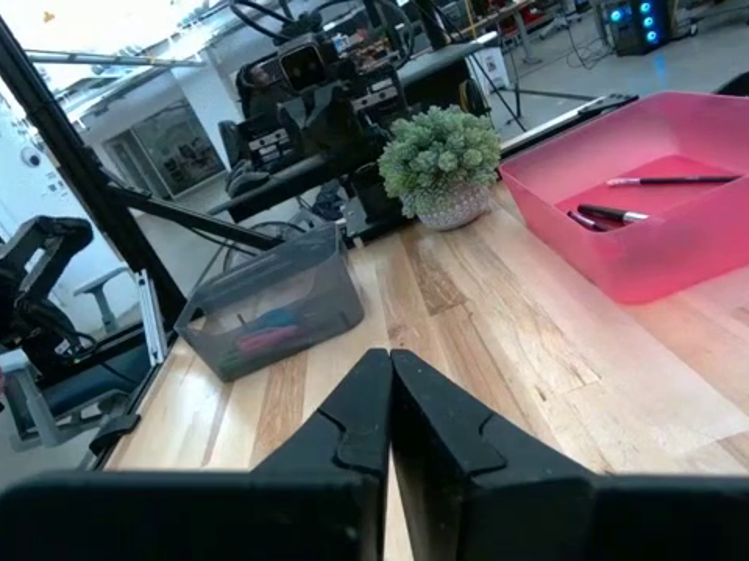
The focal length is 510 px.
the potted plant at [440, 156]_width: 13cm
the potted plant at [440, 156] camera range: 57cm
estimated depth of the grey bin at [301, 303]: 52cm
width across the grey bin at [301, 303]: 19cm
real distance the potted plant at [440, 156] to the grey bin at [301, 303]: 22cm
